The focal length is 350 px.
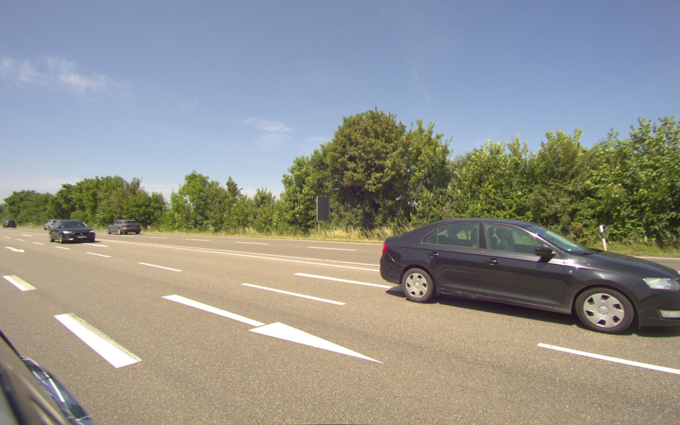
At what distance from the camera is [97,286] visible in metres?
7.94

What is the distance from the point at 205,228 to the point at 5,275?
2882 cm

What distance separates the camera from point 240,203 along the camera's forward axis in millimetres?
41257

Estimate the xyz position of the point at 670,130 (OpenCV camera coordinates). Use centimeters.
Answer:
(1538, -358, 1618)

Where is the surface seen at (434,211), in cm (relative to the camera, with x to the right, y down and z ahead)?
(624, 3, 2207)

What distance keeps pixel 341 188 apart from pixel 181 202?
24.4 metres

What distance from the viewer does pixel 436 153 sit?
22.3m

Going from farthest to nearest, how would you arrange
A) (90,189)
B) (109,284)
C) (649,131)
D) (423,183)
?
(90,189) > (423,183) > (649,131) > (109,284)

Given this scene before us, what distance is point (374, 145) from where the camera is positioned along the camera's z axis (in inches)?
916

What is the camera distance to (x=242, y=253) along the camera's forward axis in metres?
15.4

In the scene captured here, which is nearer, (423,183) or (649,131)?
(649,131)

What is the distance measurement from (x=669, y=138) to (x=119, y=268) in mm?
22627

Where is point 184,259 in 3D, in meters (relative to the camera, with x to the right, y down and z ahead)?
(-5.53, 1.73, 13.00)

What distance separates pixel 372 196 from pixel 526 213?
32.8ft

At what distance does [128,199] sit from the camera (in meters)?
51.6

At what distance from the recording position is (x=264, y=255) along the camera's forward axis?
14048 millimetres

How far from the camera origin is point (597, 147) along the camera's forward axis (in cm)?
1707

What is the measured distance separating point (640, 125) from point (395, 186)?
12441 millimetres

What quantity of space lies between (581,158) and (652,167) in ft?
9.92

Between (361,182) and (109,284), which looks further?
(361,182)

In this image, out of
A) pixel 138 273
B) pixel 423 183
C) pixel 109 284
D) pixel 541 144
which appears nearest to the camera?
pixel 109 284

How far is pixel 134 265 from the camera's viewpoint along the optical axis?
38.1 feet

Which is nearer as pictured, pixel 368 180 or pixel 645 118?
pixel 645 118
